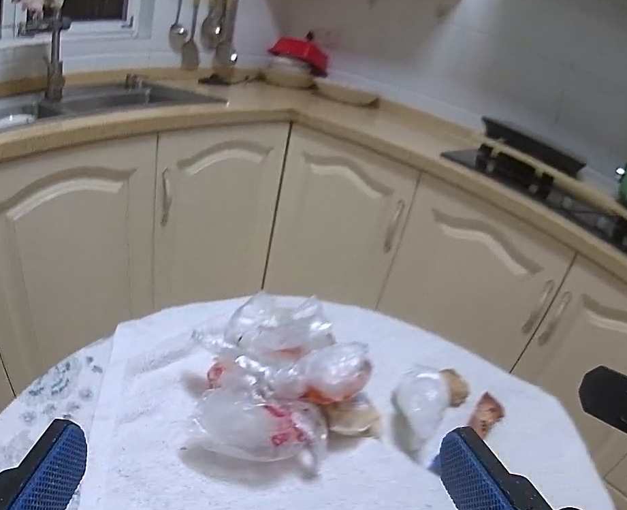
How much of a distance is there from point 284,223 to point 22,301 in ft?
2.807

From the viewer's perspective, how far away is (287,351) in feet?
1.309

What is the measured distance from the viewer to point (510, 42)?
1.346m

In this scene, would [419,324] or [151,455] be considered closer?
[151,455]

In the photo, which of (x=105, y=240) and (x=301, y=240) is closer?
(x=105, y=240)

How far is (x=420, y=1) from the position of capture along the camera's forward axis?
150.3 centimetres

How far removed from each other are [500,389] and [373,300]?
0.841 m

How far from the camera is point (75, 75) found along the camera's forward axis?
4.036 feet

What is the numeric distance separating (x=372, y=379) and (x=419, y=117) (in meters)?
1.397

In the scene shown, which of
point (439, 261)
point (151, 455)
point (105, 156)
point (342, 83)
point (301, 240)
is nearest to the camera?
point (151, 455)

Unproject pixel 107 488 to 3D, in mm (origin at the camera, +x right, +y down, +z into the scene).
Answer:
(-156, 178, 273)

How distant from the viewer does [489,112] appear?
1489 mm

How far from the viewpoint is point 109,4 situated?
129.7 centimetres

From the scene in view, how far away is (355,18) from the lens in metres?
1.696

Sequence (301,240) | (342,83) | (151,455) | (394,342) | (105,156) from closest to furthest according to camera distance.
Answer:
(151,455)
(394,342)
(105,156)
(301,240)
(342,83)

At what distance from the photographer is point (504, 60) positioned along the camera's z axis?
54.54 inches

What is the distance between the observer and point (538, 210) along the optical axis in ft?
3.062

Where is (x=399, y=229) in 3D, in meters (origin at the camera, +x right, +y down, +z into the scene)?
(0.238, -0.072, 1.188)

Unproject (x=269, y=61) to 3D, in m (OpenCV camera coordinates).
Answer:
(-0.178, -0.880, 1.833)

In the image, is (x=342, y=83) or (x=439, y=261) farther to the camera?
(x=342, y=83)

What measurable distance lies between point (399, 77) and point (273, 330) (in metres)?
1.551

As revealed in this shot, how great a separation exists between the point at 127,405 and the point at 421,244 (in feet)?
3.101

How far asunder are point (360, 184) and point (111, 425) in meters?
1.013
